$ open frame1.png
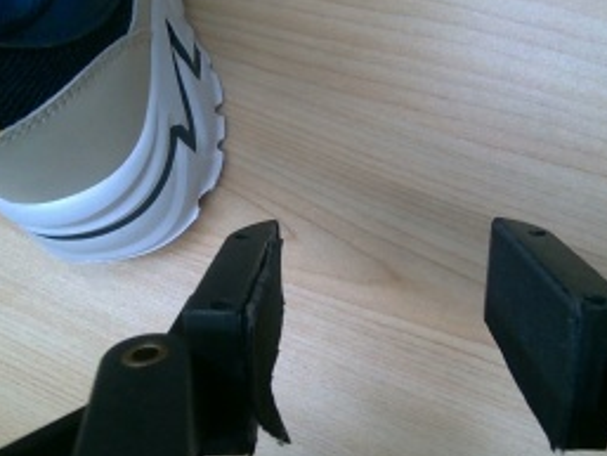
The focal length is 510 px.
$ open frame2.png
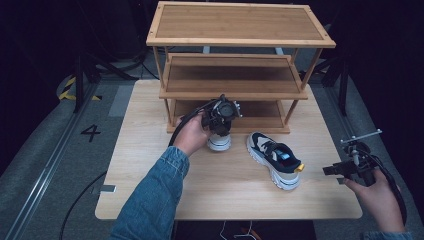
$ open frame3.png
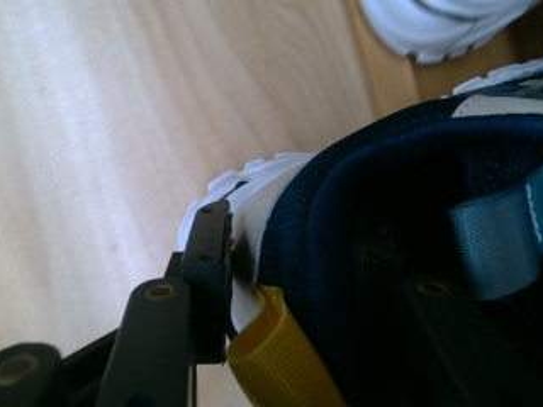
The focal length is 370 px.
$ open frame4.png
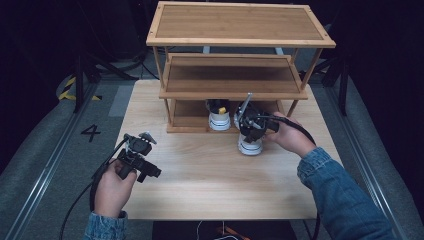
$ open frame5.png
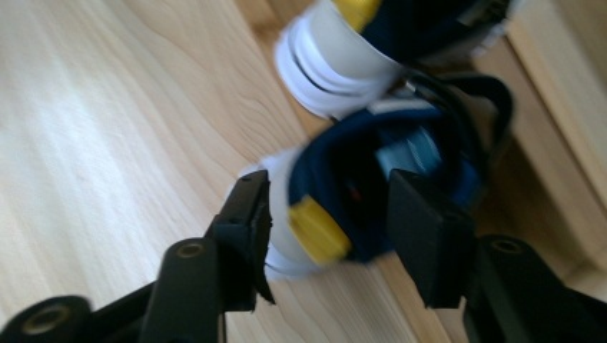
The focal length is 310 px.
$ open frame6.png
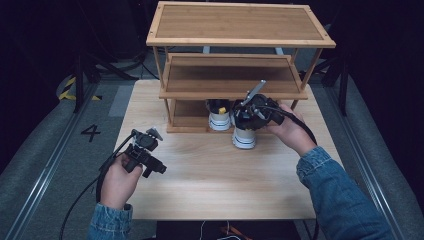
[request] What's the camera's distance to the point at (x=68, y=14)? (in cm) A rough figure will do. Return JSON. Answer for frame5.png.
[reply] {"result_cm": 22}
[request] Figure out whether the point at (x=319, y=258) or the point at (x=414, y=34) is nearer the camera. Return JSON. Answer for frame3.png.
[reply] {"result": "point at (x=319, y=258)"}
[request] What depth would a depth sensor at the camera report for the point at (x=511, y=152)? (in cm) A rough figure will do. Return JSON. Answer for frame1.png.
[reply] {"result_cm": 17}
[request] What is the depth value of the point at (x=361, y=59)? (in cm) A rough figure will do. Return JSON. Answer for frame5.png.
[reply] {"result_cm": 18}
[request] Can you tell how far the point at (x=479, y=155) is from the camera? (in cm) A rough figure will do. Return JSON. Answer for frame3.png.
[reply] {"result_cm": 9}
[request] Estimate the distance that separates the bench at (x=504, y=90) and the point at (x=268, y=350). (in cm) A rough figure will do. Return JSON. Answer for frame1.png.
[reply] {"result_cm": 13}
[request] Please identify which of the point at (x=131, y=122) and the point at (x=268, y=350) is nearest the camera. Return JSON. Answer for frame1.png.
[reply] {"result": "point at (x=268, y=350)"}
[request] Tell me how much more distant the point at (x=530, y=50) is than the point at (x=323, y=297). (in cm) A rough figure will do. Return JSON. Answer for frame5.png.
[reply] {"result_cm": 6}
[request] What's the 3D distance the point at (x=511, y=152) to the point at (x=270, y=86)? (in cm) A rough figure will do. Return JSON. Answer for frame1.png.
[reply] {"result_cm": 9}
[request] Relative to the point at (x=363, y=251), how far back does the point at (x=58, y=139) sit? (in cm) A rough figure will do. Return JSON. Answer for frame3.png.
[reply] {"result_cm": 9}
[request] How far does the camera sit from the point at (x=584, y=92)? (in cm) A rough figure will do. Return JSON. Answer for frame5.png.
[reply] {"result_cm": 29}
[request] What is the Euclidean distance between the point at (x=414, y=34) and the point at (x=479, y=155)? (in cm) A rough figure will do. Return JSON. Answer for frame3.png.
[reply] {"result_cm": 10}
